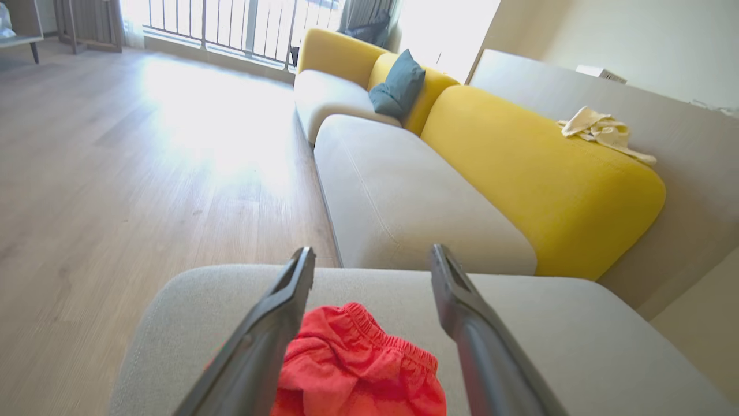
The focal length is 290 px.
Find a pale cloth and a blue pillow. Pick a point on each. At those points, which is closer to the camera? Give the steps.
Pale cloth: at (600, 130), depth: about 84.1 cm
Blue pillow: at (399, 86), depth: about 165.5 cm
Compare the depths: 84.1 < 165.5
Answer: pale cloth
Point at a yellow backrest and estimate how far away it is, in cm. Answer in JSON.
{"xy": [537, 167], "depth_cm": 90.3}
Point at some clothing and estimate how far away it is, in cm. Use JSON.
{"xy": [358, 369], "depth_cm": 25.7}
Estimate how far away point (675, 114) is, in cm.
79.1
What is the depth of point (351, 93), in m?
1.902
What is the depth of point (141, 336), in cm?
34.4
